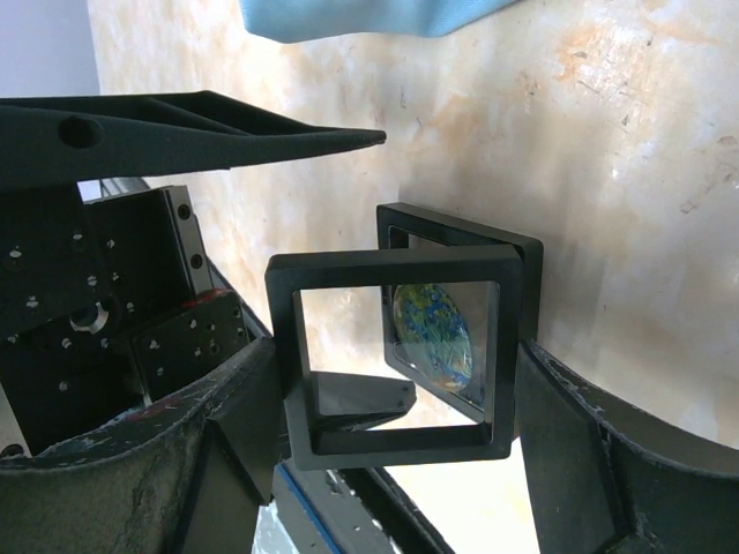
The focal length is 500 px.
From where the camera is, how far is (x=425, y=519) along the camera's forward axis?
0.792ft

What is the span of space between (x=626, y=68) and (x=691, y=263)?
50 mm

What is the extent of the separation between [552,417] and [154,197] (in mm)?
161

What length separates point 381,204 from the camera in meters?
0.190

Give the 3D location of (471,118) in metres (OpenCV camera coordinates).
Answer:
(0.033, -0.051, 0.160)

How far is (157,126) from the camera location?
13.7 cm

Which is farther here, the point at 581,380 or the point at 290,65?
the point at 290,65

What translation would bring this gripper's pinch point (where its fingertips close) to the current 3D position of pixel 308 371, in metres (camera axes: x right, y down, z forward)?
(-0.027, 0.006, 0.001)

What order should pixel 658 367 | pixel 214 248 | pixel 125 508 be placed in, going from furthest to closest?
pixel 214 248 > pixel 658 367 > pixel 125 508

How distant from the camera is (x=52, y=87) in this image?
0.615 meters

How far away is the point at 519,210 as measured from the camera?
152 millimetres

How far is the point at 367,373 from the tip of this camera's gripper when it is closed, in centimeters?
1.8

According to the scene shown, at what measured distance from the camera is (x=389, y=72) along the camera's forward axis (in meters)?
0.187

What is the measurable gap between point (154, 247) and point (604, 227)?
159mm

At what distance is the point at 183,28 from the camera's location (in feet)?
1.137

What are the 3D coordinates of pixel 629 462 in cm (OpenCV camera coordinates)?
(3.6, 2.5, 6.5)

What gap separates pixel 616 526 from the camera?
0.069 m

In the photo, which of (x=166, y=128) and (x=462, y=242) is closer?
(x=166, y=128)

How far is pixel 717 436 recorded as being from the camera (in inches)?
4.59

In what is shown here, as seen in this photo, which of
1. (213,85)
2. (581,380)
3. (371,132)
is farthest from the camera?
(213,85)

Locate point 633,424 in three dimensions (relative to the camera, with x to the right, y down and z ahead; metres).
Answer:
(0.045, 0.025, 0.081)

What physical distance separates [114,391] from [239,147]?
10.3cm

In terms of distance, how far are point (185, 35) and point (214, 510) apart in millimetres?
339

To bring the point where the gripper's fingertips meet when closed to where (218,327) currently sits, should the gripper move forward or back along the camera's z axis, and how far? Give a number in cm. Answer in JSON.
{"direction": "forward", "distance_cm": 5.8}

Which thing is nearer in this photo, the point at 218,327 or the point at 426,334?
the point at 426,334

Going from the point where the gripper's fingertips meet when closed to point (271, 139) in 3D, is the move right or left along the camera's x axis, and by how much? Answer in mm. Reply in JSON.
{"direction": "left", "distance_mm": 36}
